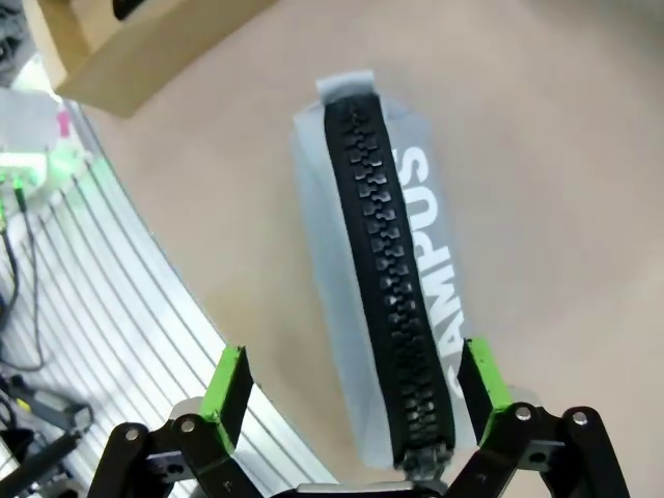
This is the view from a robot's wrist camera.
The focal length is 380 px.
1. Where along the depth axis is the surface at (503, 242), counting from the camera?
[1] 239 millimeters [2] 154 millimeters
1
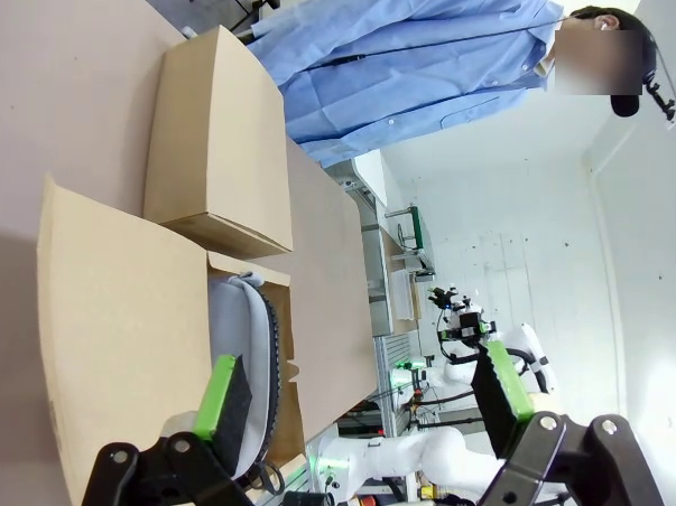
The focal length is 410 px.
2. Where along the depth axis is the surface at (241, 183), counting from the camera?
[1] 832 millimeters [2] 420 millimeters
2
